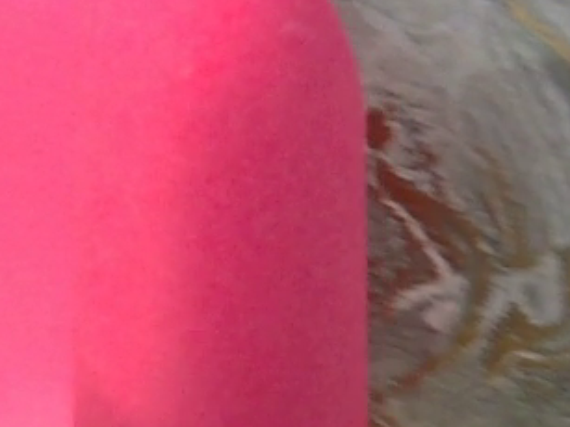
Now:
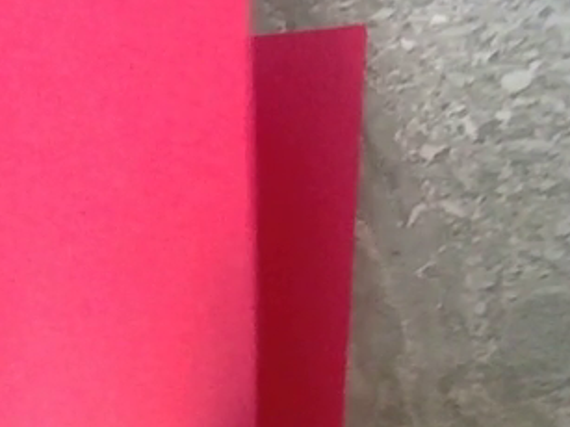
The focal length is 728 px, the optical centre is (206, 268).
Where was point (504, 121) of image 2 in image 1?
out of view
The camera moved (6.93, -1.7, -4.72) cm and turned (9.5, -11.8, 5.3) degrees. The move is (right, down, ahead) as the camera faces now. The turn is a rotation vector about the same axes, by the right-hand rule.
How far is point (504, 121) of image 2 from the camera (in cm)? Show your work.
Same point in image 1: out of view, so can't triangulate
Depth ≈ 9.2 cm
